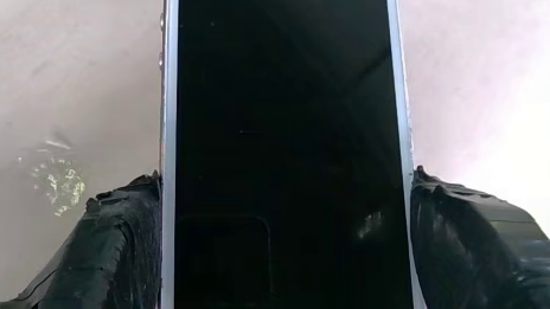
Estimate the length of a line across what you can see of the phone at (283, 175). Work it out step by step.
Physical span ≈ 5.3 cm
Opposite edges: (161, 175), (411, 175)
Span in the image = 411 − 161 = 250 px
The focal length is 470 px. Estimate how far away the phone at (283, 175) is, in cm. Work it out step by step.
Depth = focal length × physical span ÷ span in the image = 470 × 5.3 ÷ 250 = 10.0 cm
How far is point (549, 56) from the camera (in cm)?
15.5
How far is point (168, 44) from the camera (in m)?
0.104
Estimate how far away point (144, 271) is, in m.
0.080
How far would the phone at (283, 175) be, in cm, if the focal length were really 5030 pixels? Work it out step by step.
Depth = focal length × physical span ÷ span in the image = 5030 × 5.3 ÷ 250 = 106.6 cm
